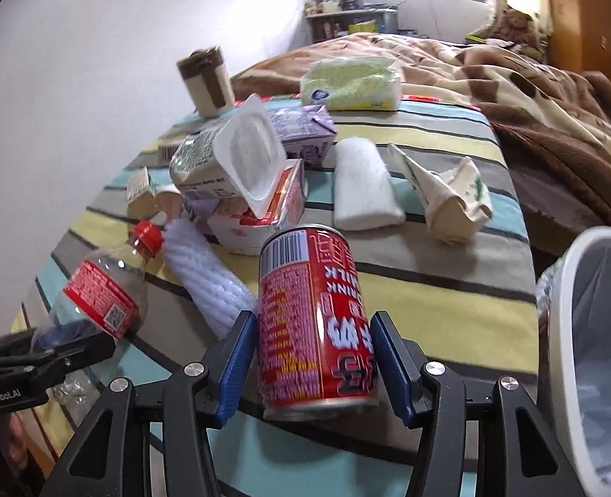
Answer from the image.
Compute the depth of the point at (494, 324) in camera coordinates. Report lengths in m. Number only. 0.118
Compute the depth of the point at (200, 456) in camera coordinates. Report lengths in m. Number only. 0.042
Compute the depth of the point at (283, 292) in camera coordinates. Report lengths in m. Number only. 0.103
Compute the depth of the point at (402, 219) in camera coordinates. Report lengths in m. Number only. 0.168
Compute the depth of the point at (200, 304) in camera coordinates. Report lengths in m. Number only. 0.145
Compute the depth of the point at (132, 268) in camera coordinates. Report lengths in m. Number only. 0.160
how far is it the point at (283, 292) to the point at (132, 268)
Report lengths in m. Number only. 0.128
